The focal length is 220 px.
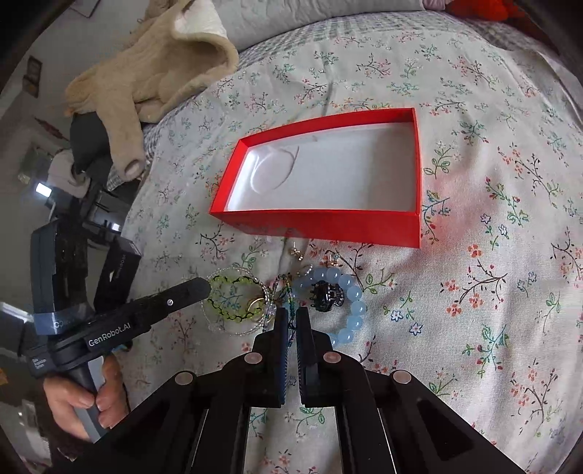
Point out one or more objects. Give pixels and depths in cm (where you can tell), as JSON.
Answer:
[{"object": "beige sweater", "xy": [157, 61]}, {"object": "light blue bead bracelet", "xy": [349, 287]}, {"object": "open red box", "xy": [328, 224], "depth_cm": 15.4}]

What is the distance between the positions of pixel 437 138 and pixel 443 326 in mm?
171

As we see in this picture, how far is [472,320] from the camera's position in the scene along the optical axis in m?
0.117

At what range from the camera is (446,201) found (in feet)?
0.492

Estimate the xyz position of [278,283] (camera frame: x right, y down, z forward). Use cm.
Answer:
(-1.3, 2.4, 20.7)

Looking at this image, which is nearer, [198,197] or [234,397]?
[234,397]

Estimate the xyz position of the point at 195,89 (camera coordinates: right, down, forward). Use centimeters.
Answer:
(-24.1, -41.5, 40.2)

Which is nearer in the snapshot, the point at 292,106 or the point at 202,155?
the point at 292,106

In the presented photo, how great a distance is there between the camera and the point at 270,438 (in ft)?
0.492

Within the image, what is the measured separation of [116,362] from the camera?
13.8 centimetres

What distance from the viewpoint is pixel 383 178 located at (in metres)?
0.139

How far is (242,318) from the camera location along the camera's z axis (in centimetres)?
21.2

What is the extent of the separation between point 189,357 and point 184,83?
80.4cm

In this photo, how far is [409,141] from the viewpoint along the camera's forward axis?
0.427 ft

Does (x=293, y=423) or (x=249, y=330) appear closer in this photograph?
(x=293, y=423)

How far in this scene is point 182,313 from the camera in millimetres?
256

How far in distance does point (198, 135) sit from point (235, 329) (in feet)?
1.489

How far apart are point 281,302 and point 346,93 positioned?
0.285 m
